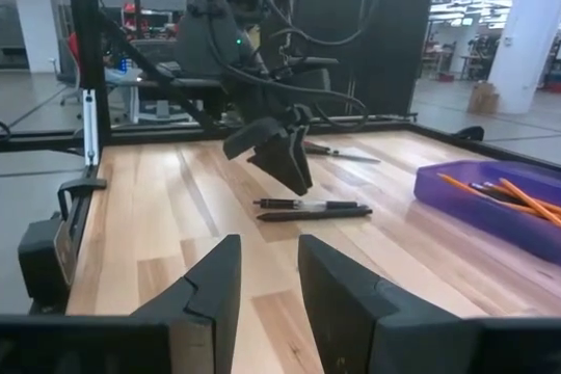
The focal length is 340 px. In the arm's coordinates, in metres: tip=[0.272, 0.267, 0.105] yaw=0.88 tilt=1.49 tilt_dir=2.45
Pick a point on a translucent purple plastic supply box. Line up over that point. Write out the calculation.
Translucent purple plastic supply box: pixel (529, 232)
Where the gripper would land: below the image
Error right in the image ≈ 0.297 m
Error up in the image ≈ 0.207 m
Image right, in the arm's axes = (cos(yaw), sin(yaw)) = (cos(0.88), sin(0.88)) = (0.637, 0.771)
Image up, in the arm's axes = (-sin(yaw), cos(yaw)) = (-0.771, 0.637)
Move = error right × image right + error up × image up = 0.297 × (0.637, 0.771) + 0.207 × (-0.771, 0.637) = (0.030, 0.361) m
Goal = tip + move = (0.272, 0.267) + (0.030, 0.361) = (0.302, 0.628) m
Length of the move = √(0.030² + 0.361²) = 0.362 m
Lined up before moving (within 0.02 m)? 0.362 ≥ 0.02, so no
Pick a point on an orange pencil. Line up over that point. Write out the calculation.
Orange pencil: pixel (531, 202)
Where the gripper would land: below the image
Error right in the image ≈ 0.345 m
Error up in the image ≈ 0.267 m
Image right, in the arm's axes = (cos(yaw), sin(yaw)) = (cos(0.88), sin(0.88)) = (0.637, 0.771)
Image up, in the arm's axes = (-sin(yaw), cos(yaw)) = (-0.771, 0.637)
Move = error right × image right + error up × image up = 0.345 × (0.637, 0.771) + 0.267 × (-0.771, 0.637) = (0.014, 0.436) m
Goal = tip + move = (0.272, 0.267) + (0.014, 0.436) = (0.286, 0.703) m
Length of the move = √(0.014² + 0.436²) = 0.436 m
Lined up before moving (within 0.02 m)? 0.436 ≥ 0.02, so no
